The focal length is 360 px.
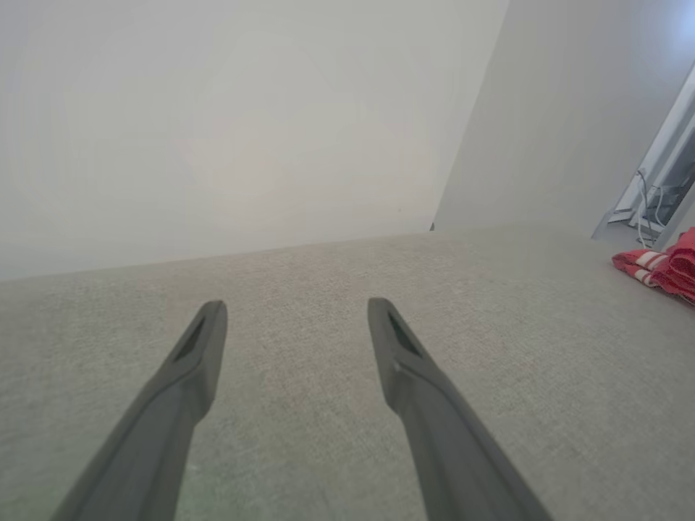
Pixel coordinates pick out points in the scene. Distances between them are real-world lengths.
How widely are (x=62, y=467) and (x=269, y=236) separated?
0.424m

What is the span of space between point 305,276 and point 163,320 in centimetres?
11.2

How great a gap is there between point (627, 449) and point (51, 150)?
20.02 inches

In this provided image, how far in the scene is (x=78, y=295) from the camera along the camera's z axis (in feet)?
0.675

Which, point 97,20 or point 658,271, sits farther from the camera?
point 658,271

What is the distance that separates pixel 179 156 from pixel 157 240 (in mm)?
111

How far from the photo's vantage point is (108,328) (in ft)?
0.603

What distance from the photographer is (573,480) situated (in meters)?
0.163

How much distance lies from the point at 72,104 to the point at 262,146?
20.9 cm

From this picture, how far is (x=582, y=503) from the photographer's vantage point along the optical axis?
154mm

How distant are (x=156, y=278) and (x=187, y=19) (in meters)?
0.277

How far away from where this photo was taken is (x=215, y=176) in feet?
1.429

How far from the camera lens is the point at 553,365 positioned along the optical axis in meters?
0.234

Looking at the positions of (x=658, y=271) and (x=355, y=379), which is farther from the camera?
(x=658, y=271)

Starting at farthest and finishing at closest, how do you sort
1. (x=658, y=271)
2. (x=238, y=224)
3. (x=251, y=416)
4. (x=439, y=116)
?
1. (x=439, y=116)
2. (x=238, y=224)
3. (x=658, y=271)
4. (x=251, y=416)

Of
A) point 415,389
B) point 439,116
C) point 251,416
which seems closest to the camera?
point 415,389

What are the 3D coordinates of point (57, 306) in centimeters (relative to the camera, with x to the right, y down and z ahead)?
(-17.6, 2.8, 19.3)

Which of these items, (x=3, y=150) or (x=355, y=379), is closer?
(x=355, y=379)

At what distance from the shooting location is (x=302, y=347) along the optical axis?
7.88 inches

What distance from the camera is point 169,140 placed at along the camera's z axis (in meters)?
0.386

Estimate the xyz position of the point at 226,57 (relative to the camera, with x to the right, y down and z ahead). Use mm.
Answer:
(-131, -224, 380)

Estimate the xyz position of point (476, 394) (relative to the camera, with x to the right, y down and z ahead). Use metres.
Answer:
(0.070, 0.073, 0.195)

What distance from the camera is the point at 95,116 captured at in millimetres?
335
